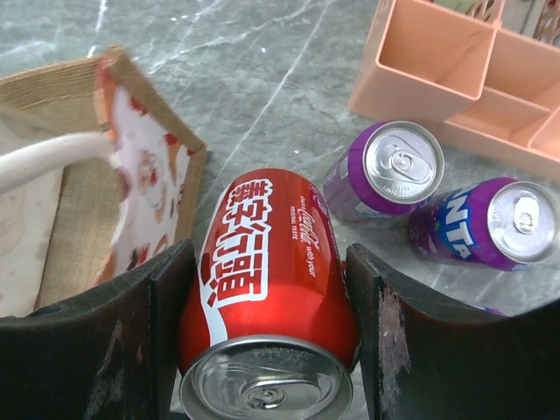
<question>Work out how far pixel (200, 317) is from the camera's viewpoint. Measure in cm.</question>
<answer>approximately 10.4 cm</answer>
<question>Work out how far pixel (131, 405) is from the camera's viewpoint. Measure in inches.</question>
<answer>approximately 3.4 in</answer>
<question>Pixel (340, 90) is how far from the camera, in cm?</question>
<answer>approximately 34.2 cm</answer>
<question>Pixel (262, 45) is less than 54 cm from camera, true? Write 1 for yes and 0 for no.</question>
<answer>1</answer>
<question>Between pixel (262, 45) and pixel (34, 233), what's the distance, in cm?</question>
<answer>approximately 26.6 cm</answer>
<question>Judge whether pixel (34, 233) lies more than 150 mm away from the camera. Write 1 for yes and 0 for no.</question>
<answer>1</answer>
